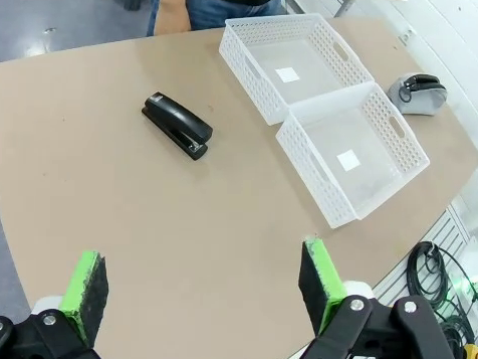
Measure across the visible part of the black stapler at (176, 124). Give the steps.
Physical size ≈ 5.3 cm
Edge pixels: (167, 135), (190, 110)
Size in pixels = √((190 − 167)² + (135 − 110)²) = 34 px
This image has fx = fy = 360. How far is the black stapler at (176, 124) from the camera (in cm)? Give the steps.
Distance from the camera = focal length × physical size / size in pixels = 360 × 5.3 / 34 = 56.1 cm
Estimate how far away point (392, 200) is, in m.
0.64
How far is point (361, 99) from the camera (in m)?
0.72
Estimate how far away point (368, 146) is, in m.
0.70
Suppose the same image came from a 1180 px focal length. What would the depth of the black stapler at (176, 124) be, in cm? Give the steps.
Distance from the camera = focal length × physical size / size in pixels = 1180 × 5.3 / 34 = 183.9 cm
